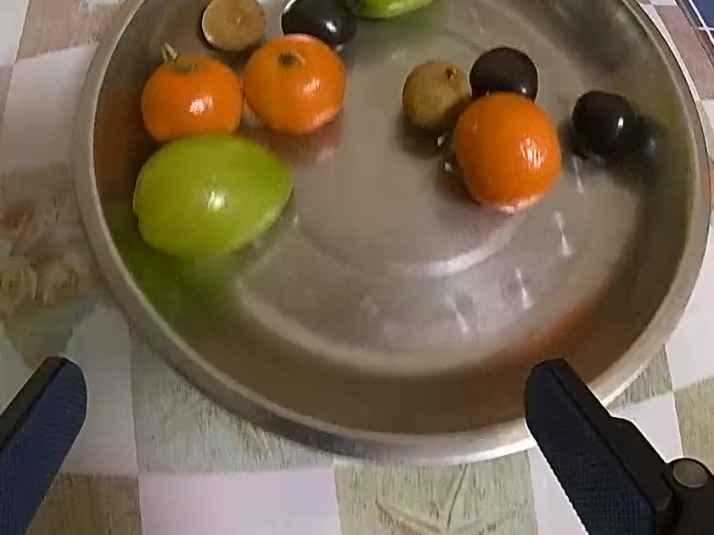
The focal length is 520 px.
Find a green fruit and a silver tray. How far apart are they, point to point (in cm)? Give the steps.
Green fruit: pixel (207, 194), depth ≈ 15.3 cm
Silver tray: pixel (386, 321), depth ≈ 17.0 cm
Difference in the image plane ≈ 7.0 cm
Depth difference = 17.0 - 15.3 = 1.7 cm
Straight-line distance = √(difference in the image plane² + depth difference²) = √(7.0² + 1.7²) = 7.2 cm
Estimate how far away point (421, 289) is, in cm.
17.4
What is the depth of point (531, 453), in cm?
15.0
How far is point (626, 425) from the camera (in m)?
0.07
